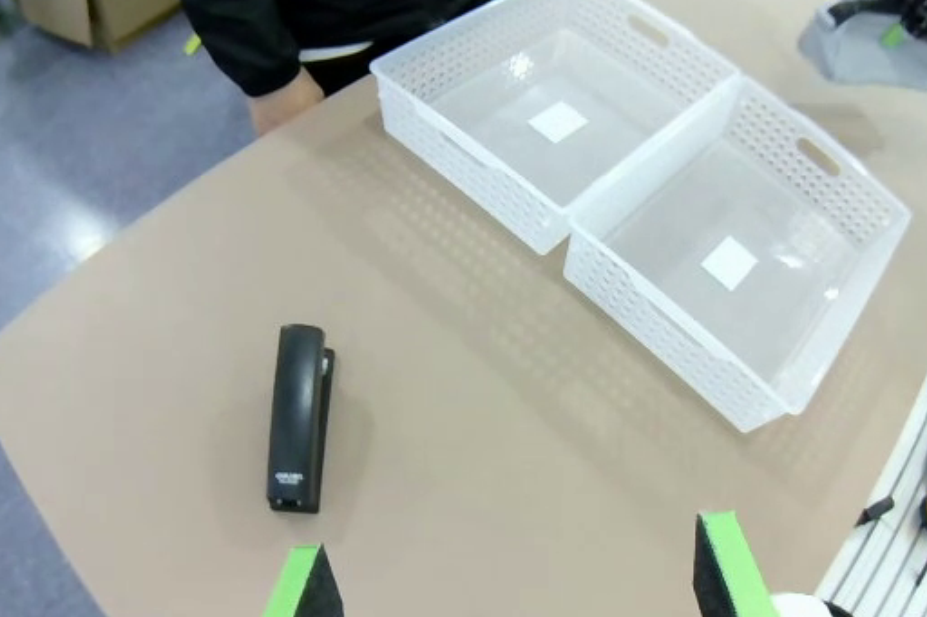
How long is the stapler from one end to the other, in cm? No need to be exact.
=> 12 centimetres
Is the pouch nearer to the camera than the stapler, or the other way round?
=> the stapler
